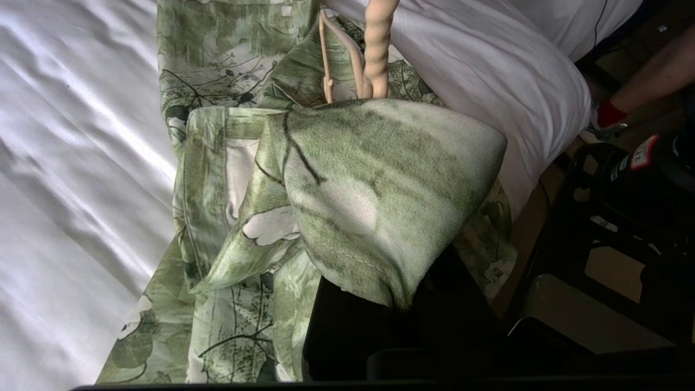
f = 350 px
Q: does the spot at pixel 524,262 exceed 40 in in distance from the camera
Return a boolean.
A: False
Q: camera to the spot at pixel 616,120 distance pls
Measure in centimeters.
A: The camera is 117.7 cm from the spot at pixel 616,120.
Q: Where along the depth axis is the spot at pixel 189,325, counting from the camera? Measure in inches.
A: The spot at pixel 189,325 sits about 9.9 in away.
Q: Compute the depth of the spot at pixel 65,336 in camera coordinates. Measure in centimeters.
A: I'd say 22.5 cm.
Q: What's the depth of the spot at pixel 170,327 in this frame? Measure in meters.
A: Roughly 0.246 m.
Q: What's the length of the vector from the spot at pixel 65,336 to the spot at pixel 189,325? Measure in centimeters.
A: 7.4 cm or so.
